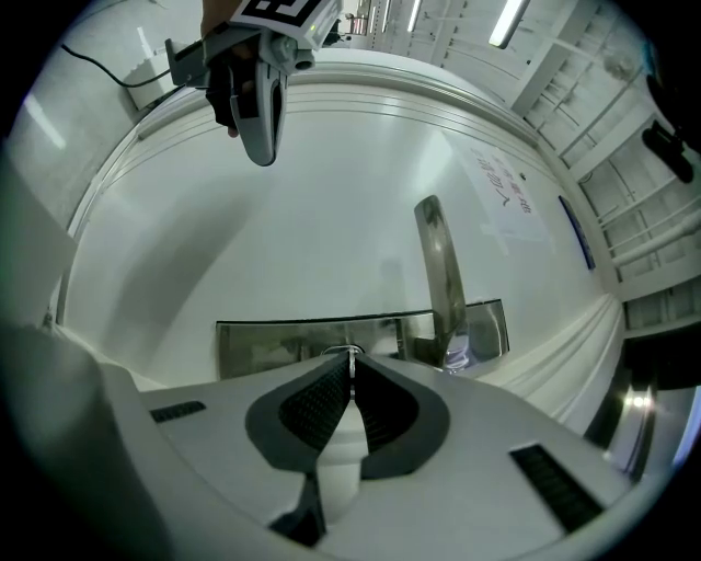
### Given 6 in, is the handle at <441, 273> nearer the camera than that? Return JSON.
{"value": true}

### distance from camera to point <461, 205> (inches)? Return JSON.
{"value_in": 8.8}

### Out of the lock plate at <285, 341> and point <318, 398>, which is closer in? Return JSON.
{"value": "point <318, 398>"}

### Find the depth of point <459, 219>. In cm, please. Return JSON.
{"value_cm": 21.3}

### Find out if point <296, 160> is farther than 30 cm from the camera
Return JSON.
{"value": false}

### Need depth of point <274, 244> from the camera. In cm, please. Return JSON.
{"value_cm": 17.7}

